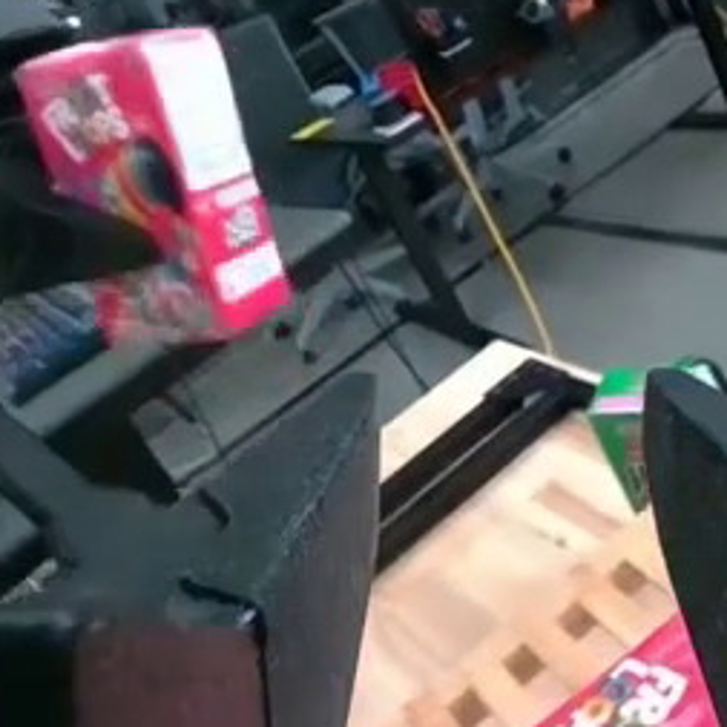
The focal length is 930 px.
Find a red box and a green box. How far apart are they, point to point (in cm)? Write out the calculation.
Red box: at (133, 107), depth ≈ 34.0 cm
Green box: at (619, 403), depth ≈ 57.3 cm
Gap across the image ≈ 26.9 cm
Depth gap = 57.3 − 34.0 = 23.3 cm
Straight-line distance = √(gap across the image² + depth gap²) = √(26.9² + 23.3²) = 35.6 cm
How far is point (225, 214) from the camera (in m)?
0.349
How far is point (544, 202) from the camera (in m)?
3.577
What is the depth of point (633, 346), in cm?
248.9
